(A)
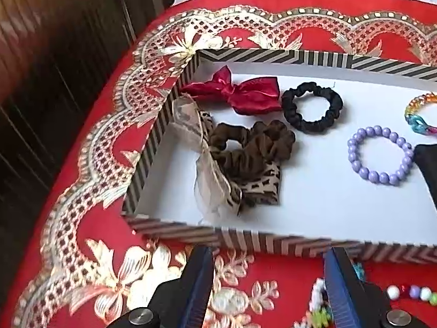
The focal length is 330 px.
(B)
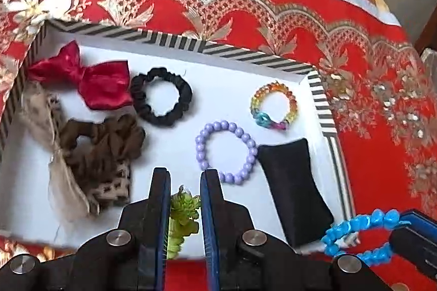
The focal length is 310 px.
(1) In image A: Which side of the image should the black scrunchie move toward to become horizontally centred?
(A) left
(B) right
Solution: (A) left
